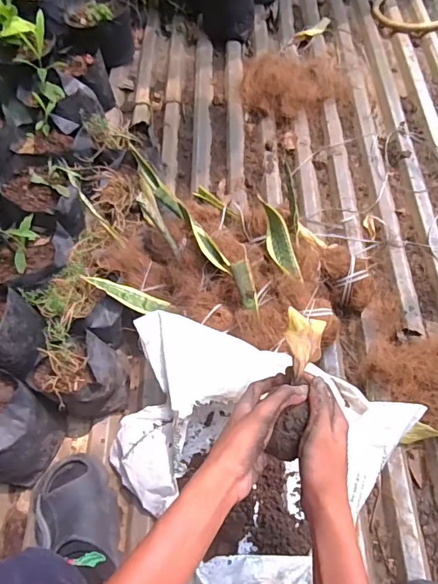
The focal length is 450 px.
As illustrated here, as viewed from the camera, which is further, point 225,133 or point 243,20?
point 243,20

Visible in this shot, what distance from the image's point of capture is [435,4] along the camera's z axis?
1.352 meters

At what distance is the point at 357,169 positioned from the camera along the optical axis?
1.055 metres

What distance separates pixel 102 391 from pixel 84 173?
47.2 cm

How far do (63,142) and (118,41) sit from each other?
1.364 feet

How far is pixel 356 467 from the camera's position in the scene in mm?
614

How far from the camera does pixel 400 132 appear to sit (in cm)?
109.1

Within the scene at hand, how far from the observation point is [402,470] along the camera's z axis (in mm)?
684

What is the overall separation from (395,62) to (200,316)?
3.150ft

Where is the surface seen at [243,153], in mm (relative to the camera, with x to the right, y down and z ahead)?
(62, -324, 1105)

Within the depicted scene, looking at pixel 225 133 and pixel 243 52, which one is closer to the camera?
pixel 225 133

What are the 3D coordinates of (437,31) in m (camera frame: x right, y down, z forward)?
(0.620, -0.732, 1.293)

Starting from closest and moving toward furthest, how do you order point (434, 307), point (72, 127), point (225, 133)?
point (434, 307)
point (72, 127)
point (225, 133)

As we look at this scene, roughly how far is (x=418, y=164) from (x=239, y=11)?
0.668 m

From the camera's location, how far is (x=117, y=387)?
2.498 feet

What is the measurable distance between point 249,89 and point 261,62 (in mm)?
101

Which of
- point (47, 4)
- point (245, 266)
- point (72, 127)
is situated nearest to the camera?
point (245, 266)

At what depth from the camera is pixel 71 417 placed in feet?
2.636

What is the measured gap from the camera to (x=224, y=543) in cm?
65.0

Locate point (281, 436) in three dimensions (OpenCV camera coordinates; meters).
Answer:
(0.063, 0.146, 0.437)

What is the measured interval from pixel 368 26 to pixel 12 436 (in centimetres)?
138.5

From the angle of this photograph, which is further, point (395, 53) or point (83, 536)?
point (395, 53)

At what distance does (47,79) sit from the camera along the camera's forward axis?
1.056m
